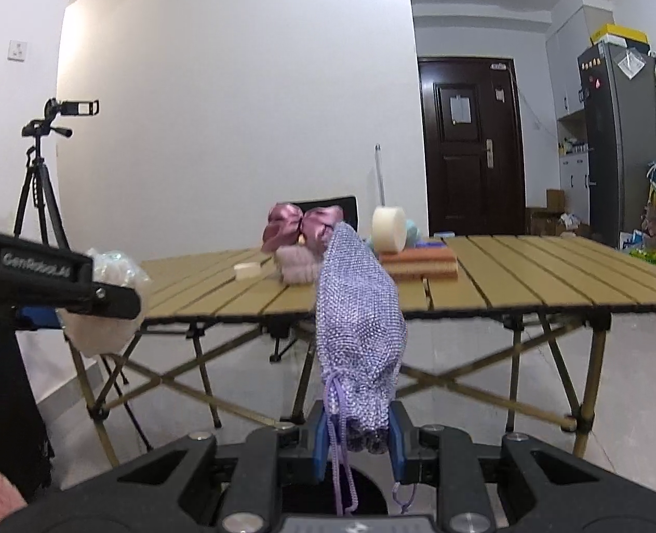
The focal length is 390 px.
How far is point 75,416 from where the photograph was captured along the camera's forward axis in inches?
43.57

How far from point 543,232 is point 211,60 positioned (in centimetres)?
333.5

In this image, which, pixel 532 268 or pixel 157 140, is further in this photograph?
pixel 157 140

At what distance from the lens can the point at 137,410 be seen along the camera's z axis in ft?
3.749

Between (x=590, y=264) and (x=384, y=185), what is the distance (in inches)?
61.81

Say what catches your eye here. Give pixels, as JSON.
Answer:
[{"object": "purple mesh pouch", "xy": [357, 318]}]

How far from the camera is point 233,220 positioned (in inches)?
86.20

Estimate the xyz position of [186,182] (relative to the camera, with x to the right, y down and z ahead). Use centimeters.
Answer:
(-85.6, -52.3, 219.8)

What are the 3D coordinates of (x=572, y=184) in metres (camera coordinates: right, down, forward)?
(2.514, -0.948, 3.416)

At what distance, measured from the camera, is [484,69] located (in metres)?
3.719

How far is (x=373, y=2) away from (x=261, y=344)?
1910 mm

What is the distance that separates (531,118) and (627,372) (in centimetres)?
361.6

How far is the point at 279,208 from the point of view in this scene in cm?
53.3

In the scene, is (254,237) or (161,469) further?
(254,237)

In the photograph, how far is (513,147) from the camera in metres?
3.820

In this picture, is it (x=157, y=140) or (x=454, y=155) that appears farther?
(x=454, y=155)

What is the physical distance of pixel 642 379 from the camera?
932mm

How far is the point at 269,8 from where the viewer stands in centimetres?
189.6
